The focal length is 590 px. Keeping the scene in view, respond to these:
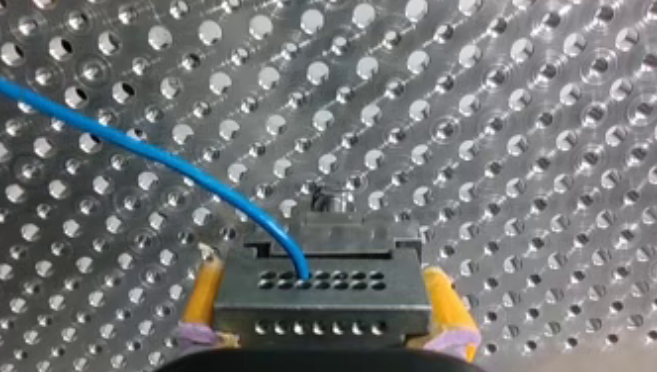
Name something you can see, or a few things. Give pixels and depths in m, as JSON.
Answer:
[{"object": "perforated silver metal table", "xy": [505, 82], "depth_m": 0.242}]

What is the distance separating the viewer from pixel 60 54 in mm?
238

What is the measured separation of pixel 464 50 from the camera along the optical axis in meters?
0.237

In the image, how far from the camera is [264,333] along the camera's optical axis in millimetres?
114

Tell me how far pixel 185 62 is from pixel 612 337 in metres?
0.245

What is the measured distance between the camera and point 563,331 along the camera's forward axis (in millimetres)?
298

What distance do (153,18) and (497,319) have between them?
0.210 m

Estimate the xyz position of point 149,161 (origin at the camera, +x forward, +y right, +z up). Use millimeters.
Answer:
(260, -78, 11)

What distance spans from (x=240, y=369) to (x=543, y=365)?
0.267 m

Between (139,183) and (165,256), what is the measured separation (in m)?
0.039

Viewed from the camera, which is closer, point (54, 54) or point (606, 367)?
point (54, 54)

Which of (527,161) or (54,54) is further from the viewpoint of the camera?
(527,161)

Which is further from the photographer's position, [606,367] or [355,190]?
[606,367]

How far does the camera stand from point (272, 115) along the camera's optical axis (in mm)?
248

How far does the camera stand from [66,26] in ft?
0.760

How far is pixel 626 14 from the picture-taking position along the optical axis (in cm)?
23.1

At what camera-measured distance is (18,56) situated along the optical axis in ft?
0.786

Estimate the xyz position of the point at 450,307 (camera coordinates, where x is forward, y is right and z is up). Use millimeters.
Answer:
(121, 25, -25)
